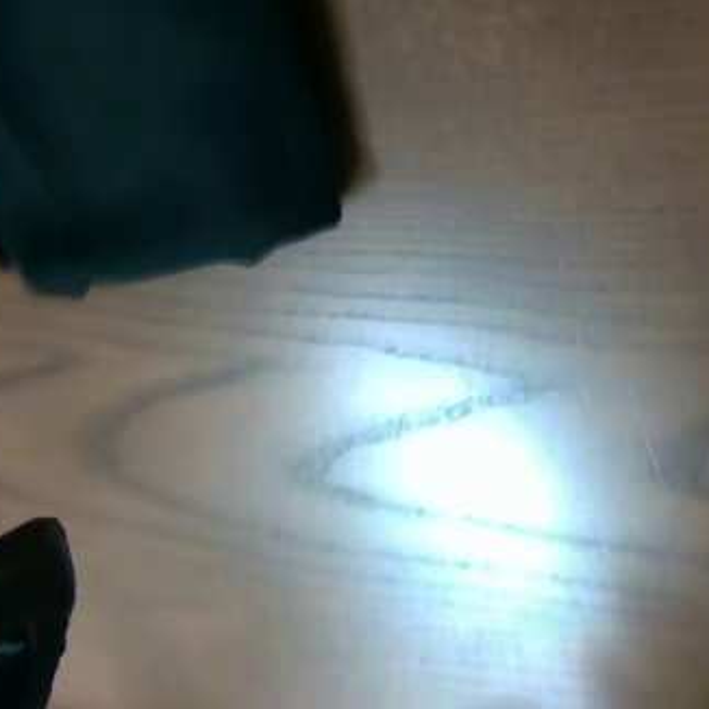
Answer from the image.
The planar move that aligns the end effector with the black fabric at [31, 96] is 12.5 cm to the left and 4.1 cm up.
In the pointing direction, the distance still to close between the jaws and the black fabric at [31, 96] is 16.4 cm.
